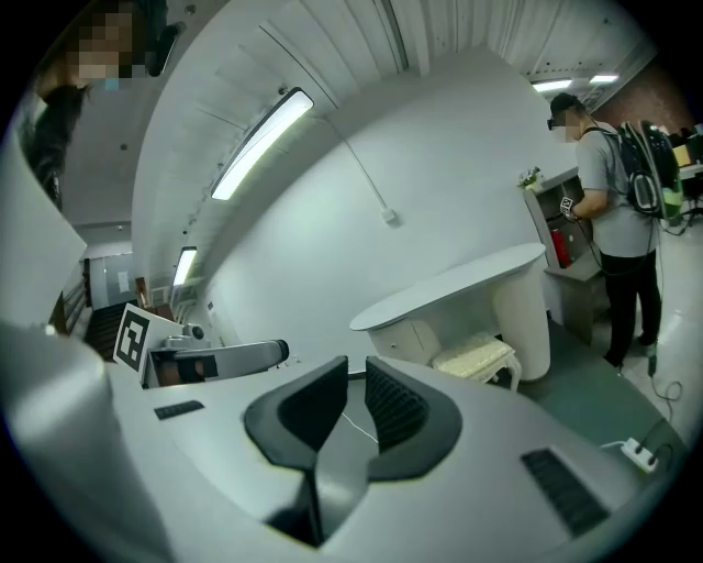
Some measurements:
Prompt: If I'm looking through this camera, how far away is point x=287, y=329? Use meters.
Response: It's roughly 1.886m from the lens.

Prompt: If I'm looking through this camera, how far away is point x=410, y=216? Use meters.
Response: It's roughly 1.190m from the lens.

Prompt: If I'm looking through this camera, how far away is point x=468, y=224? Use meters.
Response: It's roughly 1.040m from the lens.

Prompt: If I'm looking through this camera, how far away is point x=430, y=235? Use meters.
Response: It's roughly 1.161m from the lens.

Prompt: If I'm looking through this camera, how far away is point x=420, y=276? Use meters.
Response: It's roughly 1.237m from the lens.

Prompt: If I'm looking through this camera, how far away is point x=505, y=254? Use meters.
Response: It's roughly 0.760m from the lens.

